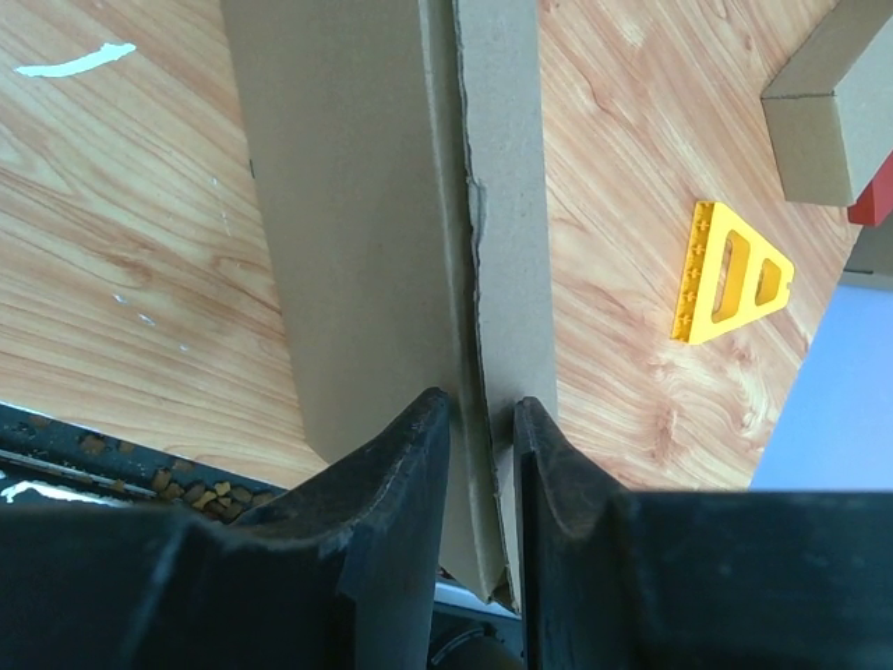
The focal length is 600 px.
Please estimate the fingertips' distance from the yellow triangle at (761, 275). Report lengths in cm. -> 38.4
Forward gap along the tool axis between gripper tips and the box at (846, 97)? Report lengths in cm. -> 29.1
The box at (846, 97) is on the left or the right of the end effector? -> right
